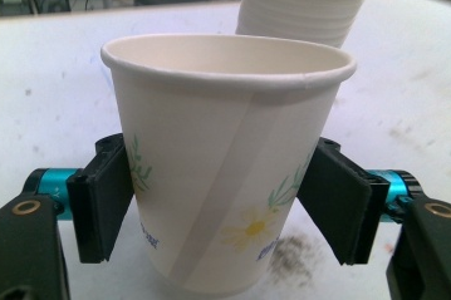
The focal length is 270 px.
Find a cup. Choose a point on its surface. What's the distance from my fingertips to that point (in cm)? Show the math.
Where the fingertips would meet: pixel (213, 167), depth: about 11.4 cm
Cup: pixel (310, 20), depth: about 15.1 cm
Forward = object depth - fingertip depth = 15.1 - 11.4 = 3.7 cm
Right of the fingertips: about 5.8 cm
Down from the fingertips: about -7.9 cm
Straight-line distance = sqrt(forward^2 + right^2 + down^2) = sqrt(3.7^2 + 5.8^2 + (-7.9)^2) = 10.5 cm
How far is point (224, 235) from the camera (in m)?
0.078
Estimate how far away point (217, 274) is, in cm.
8.8
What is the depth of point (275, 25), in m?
0.158
